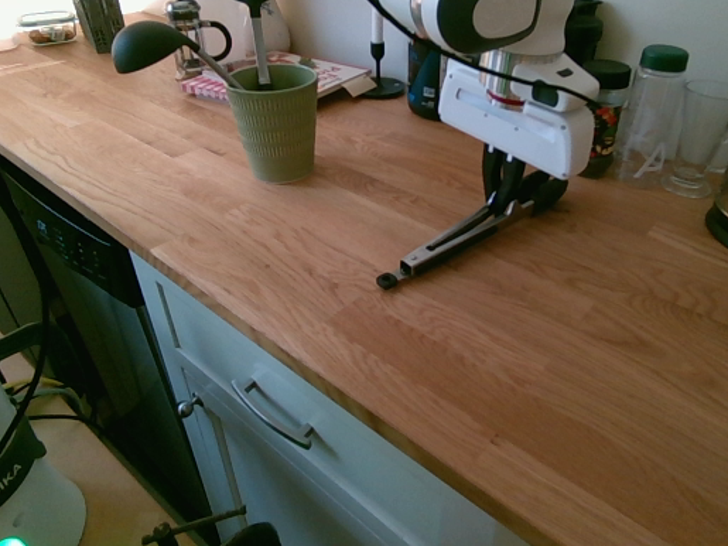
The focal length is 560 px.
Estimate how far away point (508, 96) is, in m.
0.607
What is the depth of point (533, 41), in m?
0.561
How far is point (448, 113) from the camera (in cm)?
69.8
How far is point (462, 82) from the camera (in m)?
0.663
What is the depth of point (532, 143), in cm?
61.7
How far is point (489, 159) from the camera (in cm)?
68.2
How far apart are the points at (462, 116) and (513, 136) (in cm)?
7.8
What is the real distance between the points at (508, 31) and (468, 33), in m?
0.041
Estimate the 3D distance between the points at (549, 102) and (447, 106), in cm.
16.2
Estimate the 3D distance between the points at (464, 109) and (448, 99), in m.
0.027
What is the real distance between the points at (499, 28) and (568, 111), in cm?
12.1
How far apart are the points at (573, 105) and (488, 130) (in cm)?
12.3
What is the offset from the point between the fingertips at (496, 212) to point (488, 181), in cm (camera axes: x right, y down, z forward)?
-1.4, -3.9, -2.3
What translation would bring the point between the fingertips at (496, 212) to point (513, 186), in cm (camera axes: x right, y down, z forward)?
1.5, -3.3, -3.4
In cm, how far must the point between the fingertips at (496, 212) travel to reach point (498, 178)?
5.6
